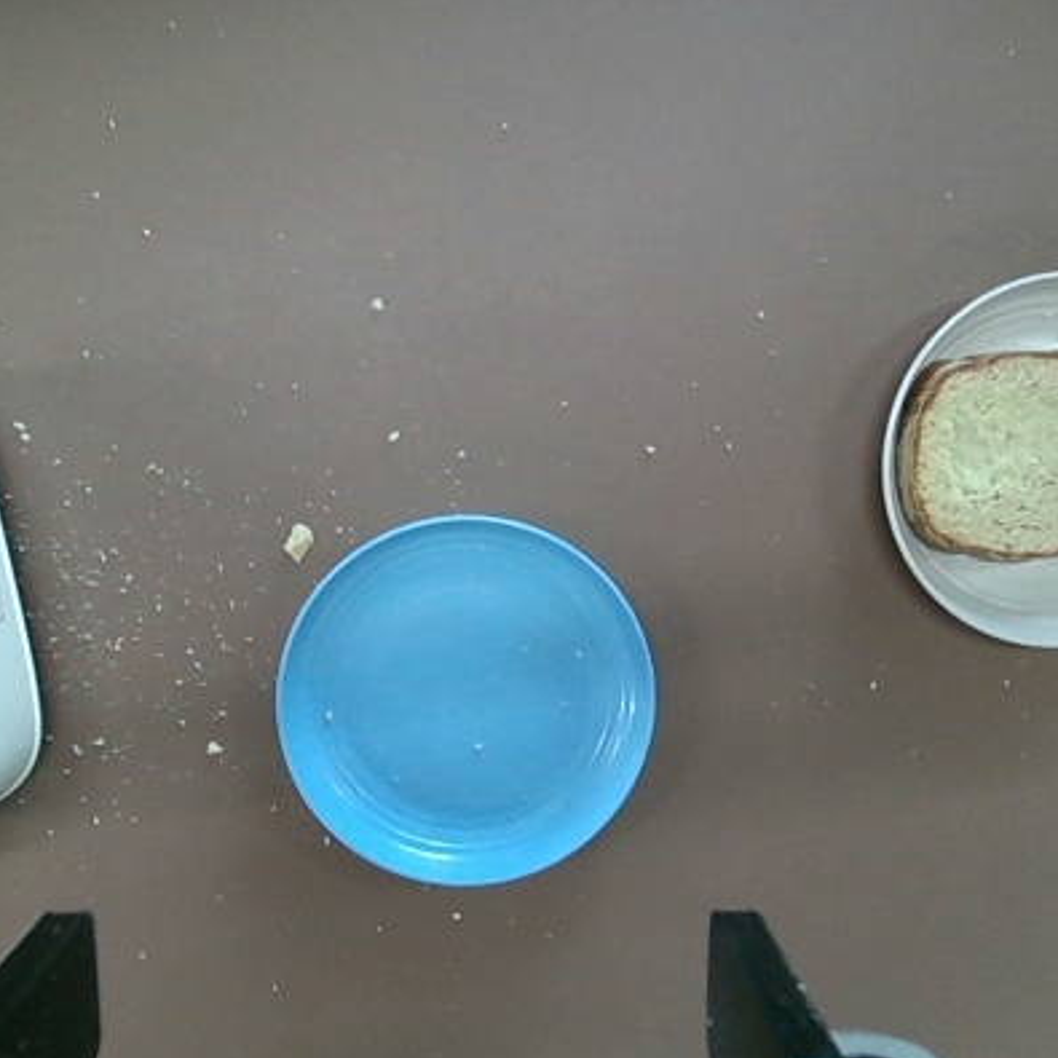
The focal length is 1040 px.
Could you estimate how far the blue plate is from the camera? around 0.558 meters
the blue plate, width around 0.196 meters
